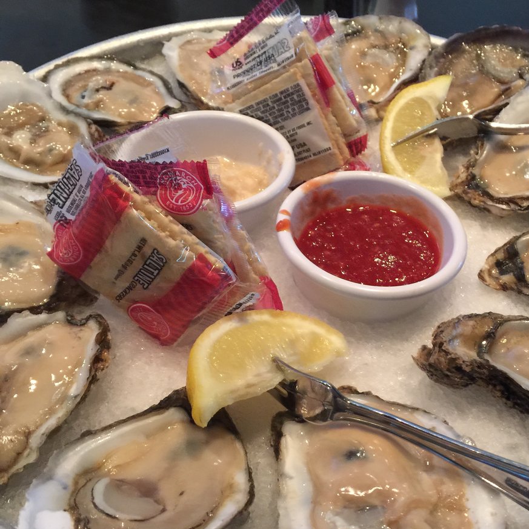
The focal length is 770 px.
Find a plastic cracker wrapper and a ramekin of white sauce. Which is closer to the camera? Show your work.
Plastic cracker wrapper: pixel (139, 252), depth: about 26.0 cm
Ramekin of white sauce: pixel (229, 155), depth: about 33.7 cm
Comparison: 26.0 < 33.7
Closer to the camera: plastic cracker wrapper
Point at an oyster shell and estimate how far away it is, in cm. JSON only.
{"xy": [131, 497], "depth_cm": 24.4}
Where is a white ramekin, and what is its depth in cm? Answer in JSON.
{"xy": [355, 292], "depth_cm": 27.6}
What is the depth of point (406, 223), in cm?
30.8
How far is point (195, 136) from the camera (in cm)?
33.2
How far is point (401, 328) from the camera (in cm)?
29.7
